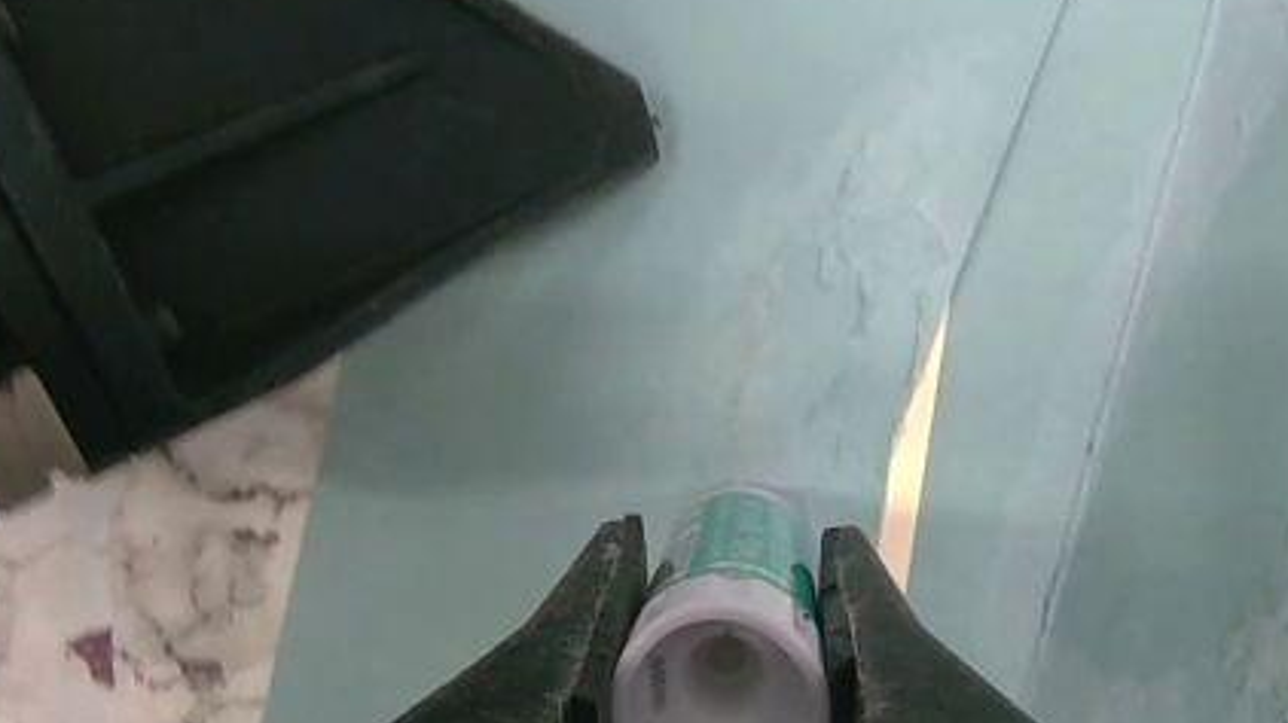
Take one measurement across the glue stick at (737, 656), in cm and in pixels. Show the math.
Real span ≈ 1.8 cm
Edges: (617, 666), (818, 650)
Span in the image = sqrt((818 - 617)^2 + (666 - 650)^2) = 202 px
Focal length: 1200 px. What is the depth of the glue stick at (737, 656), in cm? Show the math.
Distance from the camera = focal length * real span / span in the image = 1200 * 1.8 / 202 = 10.7 cm
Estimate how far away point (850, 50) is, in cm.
17.1
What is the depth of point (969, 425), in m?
0.173
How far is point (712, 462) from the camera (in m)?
0.175
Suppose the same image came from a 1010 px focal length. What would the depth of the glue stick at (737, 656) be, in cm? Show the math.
Distance from the camera = focal length * real span / span in the image = 1010 * 1.8 / 202 = 9.0 cm
